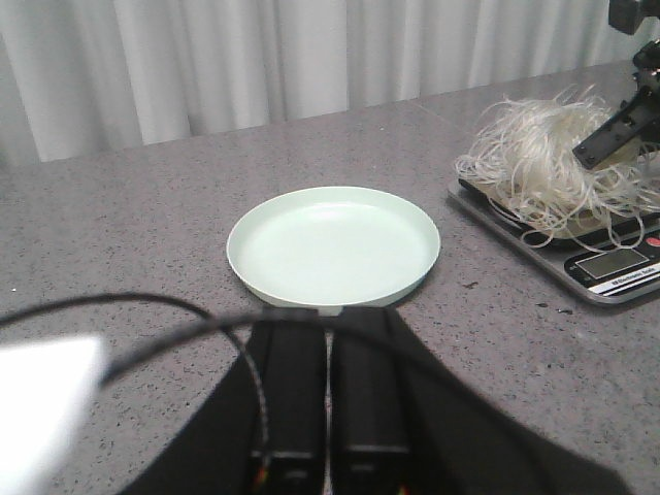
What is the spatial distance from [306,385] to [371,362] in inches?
0.62

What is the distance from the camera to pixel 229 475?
0.204ft

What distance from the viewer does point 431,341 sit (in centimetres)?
35.8

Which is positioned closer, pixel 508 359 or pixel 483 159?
pixel 508 359

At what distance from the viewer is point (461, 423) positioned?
73 mm

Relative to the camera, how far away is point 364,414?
0.08 metres

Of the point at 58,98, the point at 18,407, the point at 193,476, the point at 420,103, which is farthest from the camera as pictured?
the point at 420,103

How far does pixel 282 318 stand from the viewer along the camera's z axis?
105 mm

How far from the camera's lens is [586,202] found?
400mm

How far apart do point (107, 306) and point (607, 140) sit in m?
0.41

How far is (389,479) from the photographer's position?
78mm

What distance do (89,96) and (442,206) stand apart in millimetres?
484

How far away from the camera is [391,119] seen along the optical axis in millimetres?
743

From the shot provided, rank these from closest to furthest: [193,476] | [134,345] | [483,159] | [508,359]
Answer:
1. [193,476]
2. [508,359]
3. [134,345]
4. [483,159]

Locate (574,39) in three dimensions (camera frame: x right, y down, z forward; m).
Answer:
(0.438, -0.332, 0.917)

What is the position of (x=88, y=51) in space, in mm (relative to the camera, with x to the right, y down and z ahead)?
(-309, -221, 650)

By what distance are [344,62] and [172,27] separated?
24.1cm

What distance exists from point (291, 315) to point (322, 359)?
0.01 m

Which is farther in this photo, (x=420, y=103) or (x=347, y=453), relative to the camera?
(x=420, y=103)

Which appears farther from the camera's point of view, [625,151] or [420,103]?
[420,103]

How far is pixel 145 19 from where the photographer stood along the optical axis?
624mm

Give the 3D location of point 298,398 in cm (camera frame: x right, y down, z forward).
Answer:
(-0.5, 2.8, 8.2)

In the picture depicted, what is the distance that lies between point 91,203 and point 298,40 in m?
0.36
